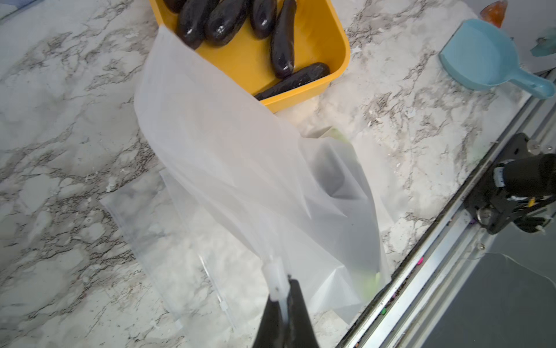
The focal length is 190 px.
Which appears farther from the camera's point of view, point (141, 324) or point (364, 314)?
point (364, 314)

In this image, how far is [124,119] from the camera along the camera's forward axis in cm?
30.6

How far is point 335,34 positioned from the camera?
31.2cm

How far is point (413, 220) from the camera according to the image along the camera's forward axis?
342 millimetres

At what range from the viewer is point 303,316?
7.3cm

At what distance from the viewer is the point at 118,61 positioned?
0.32m

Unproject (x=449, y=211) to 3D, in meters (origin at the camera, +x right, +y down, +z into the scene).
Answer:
(0.306, 0.058, 0.352)

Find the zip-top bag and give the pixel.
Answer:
[241,157]

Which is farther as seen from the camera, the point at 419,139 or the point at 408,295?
the point at 419,139

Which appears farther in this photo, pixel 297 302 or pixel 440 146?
pixel 440 146

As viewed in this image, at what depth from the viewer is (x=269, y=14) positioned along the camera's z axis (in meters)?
0.33

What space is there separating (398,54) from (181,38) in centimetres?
40.2

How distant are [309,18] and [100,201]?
1.450ft

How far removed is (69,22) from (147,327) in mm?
463

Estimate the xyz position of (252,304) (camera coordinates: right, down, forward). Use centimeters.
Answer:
(-4.1, 17.6, 28.8)

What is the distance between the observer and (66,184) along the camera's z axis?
28.2 centimetres

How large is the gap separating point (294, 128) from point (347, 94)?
0.404ft

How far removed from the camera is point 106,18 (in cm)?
32.8
